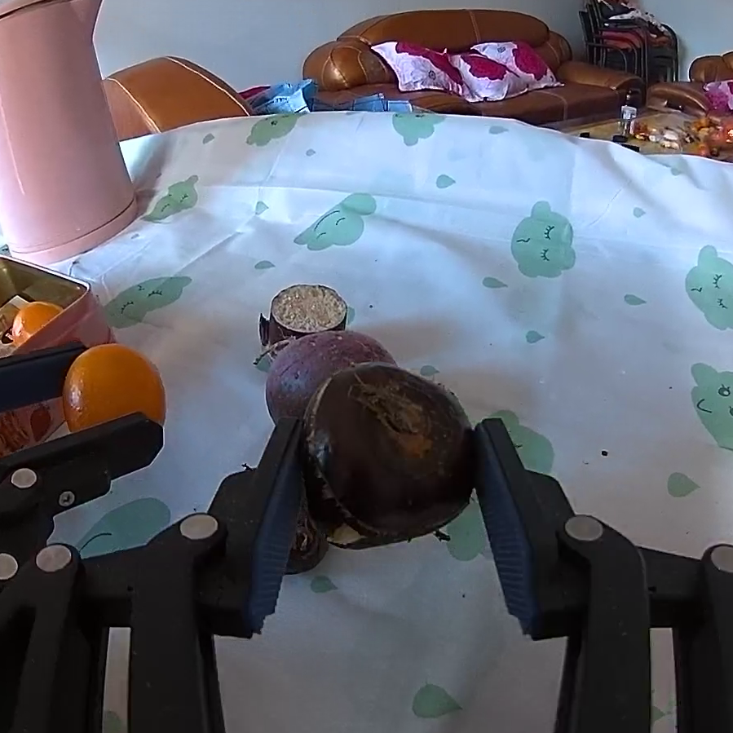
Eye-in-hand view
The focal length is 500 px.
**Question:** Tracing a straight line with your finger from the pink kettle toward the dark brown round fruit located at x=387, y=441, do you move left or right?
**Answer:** right

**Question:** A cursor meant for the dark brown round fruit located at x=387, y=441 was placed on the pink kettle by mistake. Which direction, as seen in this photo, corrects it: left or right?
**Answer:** right

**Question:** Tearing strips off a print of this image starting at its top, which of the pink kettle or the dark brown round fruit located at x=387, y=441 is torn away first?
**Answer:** the pink kettle

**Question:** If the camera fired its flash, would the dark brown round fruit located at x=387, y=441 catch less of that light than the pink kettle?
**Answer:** no

